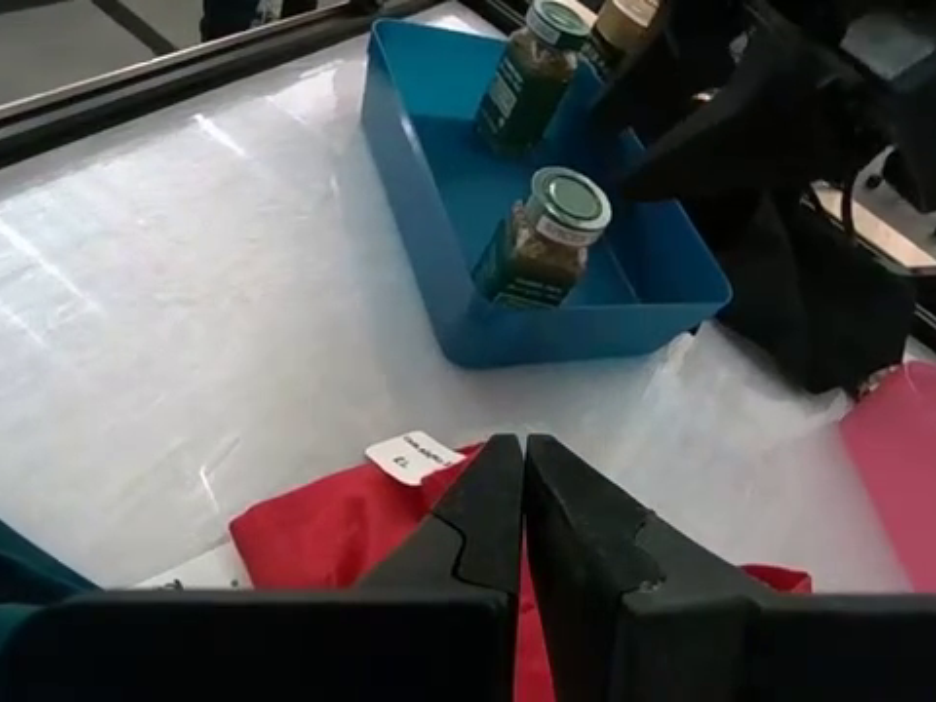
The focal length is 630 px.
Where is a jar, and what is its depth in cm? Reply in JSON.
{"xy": [535, 71], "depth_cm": 44.1}
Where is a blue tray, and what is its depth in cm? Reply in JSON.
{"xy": [652, 289], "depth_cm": 44.6}
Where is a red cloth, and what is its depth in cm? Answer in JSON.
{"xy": [314, 535], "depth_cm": 26.1}
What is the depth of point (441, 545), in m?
0.066
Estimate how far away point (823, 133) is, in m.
0.207
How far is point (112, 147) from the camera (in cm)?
36.8
